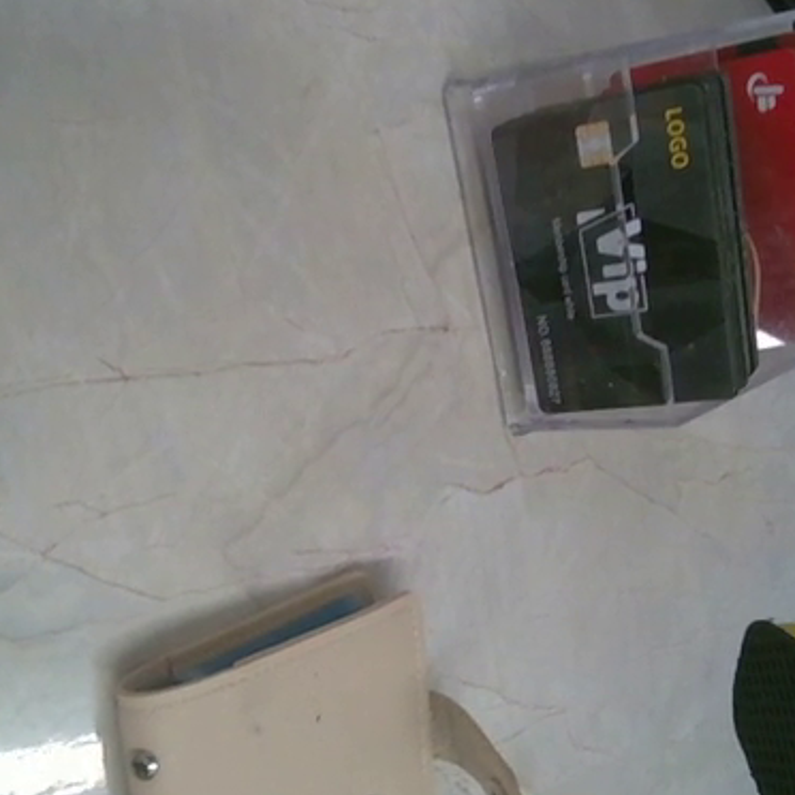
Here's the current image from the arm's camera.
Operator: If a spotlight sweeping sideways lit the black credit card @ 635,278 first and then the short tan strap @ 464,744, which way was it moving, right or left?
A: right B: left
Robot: B
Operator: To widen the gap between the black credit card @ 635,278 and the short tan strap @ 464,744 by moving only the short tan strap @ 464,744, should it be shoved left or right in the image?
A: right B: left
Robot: B
